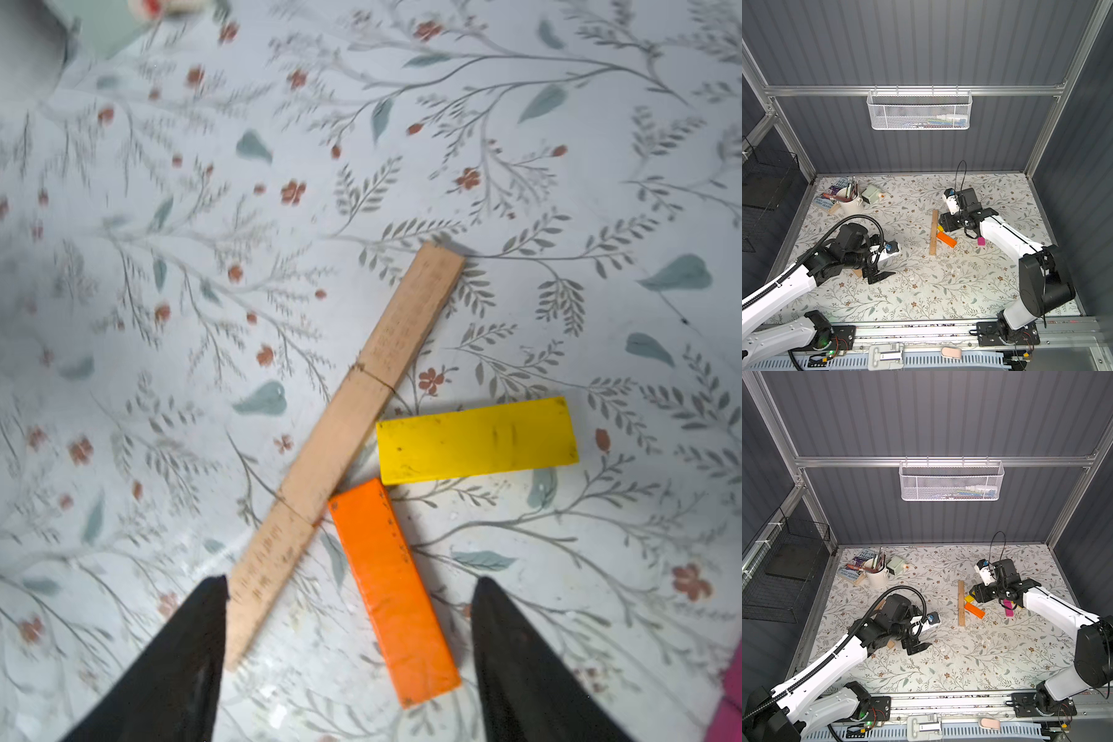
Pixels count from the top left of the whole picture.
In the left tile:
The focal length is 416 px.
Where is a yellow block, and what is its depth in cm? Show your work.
Pixel: (477, 440)
Edges: (378, 453), (573, 430)
Span in the image = sqrt((573 - 378)^2 + (453 - 430)^2) = 196 px
Physical span ≈ 9.1 cm
Distance from the camera = focal length * physical span / span in the image = 416 * 9.1 / 196 = 19.3 cm
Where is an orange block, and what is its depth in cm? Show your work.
Pixel: (390, 590)
Edges: (365, 603), (422, 582)
Span in the image = sqrt((422 - 365)^2 + (603 - 582)^2) = 61 px
Physical span ≈ 2.9 cm
Distance from the camera = focal length * physical span / span in the image = 416 * 2.9 / 61 = 19.8 cm
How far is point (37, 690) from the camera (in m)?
0.234
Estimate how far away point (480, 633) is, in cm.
8.9
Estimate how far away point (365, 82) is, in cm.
27.2
